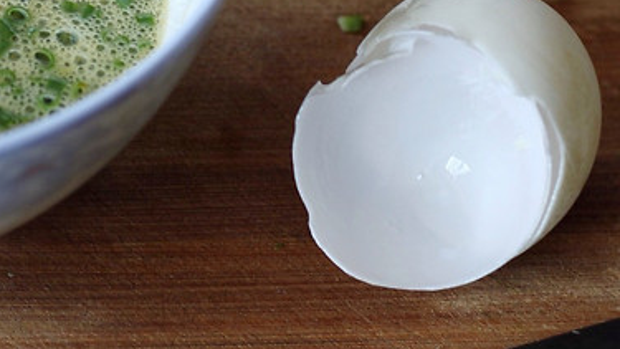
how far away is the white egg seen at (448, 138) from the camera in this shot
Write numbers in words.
thirty-nine centimetres
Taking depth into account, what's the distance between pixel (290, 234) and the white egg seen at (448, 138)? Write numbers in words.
three centimetres
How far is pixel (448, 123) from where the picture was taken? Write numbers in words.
thirty-nine centimetres
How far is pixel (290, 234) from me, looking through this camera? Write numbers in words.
forty centimetres
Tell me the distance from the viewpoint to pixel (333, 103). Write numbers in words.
forty centimetres
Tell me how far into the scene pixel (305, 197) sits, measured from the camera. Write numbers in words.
forty centimetres
